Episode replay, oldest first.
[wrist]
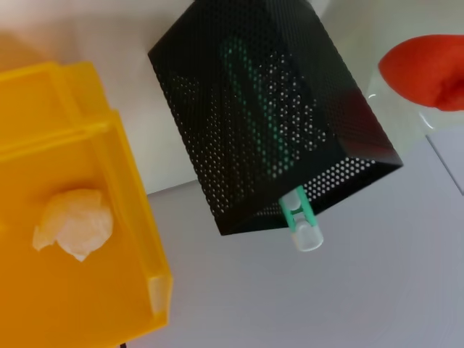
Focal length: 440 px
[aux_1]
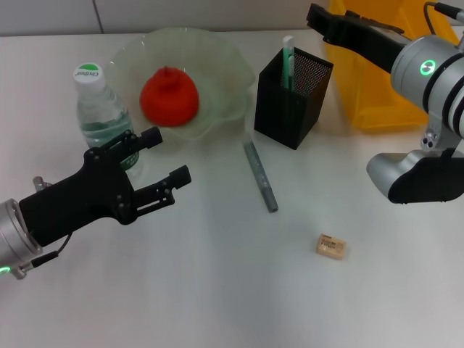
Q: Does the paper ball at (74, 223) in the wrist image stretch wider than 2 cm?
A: yes
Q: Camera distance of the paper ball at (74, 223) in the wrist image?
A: about 30.4 cm
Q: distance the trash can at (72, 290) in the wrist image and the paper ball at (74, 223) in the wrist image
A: about 6.0 cm
